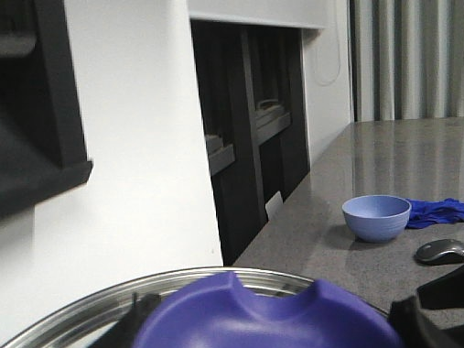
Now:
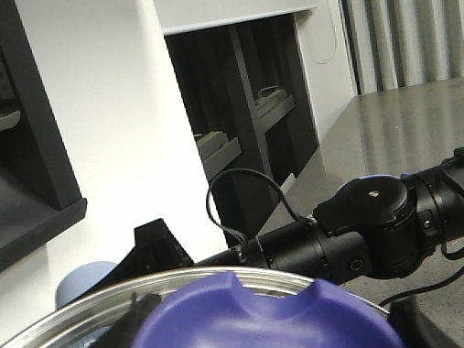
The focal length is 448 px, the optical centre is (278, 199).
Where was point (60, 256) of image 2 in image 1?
[49, 227]
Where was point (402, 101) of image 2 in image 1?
[398, 132]
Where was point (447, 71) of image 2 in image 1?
[445, 110]
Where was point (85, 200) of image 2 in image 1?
[90, 163]
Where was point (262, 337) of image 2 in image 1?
moved
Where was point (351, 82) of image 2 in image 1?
[349, 109]
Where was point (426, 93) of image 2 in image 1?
[423, 128]
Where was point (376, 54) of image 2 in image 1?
[377, 84]
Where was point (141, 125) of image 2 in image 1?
[154, 99]
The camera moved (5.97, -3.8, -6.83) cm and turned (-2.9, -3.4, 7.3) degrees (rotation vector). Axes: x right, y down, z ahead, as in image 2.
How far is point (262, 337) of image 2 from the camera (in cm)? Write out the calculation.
Match in image 1: it moved, so can't triangulate
Estimated depth: about 9.3 cm
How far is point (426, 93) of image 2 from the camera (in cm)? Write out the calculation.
Match in image 1: (423, 128)
Lens distortion: small
With the camera's turn undone = (423, 128) rotated by (2.9, 3.4, -7.3) degrees = (443, 83)
Disparity in x = 443 - 426 = 17 px
Pixels from centre = 443 - 278 = 165 px
Depth = (focal length * move right - pixels from centre * move ahead) / disparity = (448 * 5.97 - 165 * (-6.83)) / 17 = (2674.56 - (-1126.95)) / 17 = 3801.51 / 17 = 223.6 cm
